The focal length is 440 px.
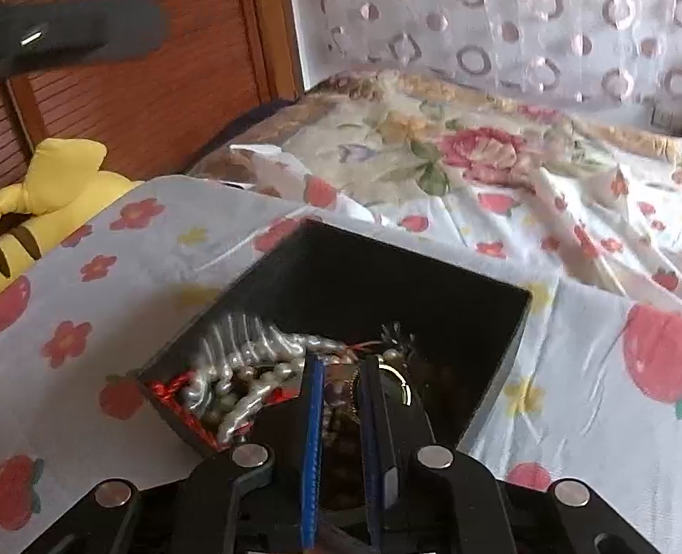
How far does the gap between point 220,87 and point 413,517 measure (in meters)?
1.191

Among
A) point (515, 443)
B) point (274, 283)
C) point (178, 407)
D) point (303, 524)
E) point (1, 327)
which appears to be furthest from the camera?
point (1, 327)

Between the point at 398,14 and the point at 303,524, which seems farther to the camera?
the point at 398,14

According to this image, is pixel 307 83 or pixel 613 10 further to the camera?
pixel 307 83

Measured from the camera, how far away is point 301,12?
1.936 m

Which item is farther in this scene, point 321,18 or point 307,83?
point 307,83

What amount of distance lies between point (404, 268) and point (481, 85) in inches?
74.31

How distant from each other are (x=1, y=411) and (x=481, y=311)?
30.4cm

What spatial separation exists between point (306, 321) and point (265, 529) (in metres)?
0.188

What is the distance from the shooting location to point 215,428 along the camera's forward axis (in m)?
0.167

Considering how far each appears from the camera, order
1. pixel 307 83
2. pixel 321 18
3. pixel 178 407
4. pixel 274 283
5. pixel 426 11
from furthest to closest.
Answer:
pixel 307 83
pixel 321 18
pixel 426 11
pixel 274 283
pixel 178 407

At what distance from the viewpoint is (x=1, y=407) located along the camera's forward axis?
22.6 centimetres

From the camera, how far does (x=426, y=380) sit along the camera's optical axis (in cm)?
19.8

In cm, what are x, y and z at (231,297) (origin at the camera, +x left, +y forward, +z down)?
(5.2, 20.7, 1.0)

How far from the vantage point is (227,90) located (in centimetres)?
110.3

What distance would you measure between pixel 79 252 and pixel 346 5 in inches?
76.86

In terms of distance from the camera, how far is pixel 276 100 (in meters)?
1.249

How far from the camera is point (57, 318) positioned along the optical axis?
0.286 m

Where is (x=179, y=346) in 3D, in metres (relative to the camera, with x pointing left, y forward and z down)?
(0.072, 0.187, 0.032)

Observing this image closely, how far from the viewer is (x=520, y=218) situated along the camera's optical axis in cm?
73.4

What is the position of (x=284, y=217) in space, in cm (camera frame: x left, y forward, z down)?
(4.4, 34.4, -4.7)

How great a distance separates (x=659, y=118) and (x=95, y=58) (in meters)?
2.041

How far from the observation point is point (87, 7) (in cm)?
7.9
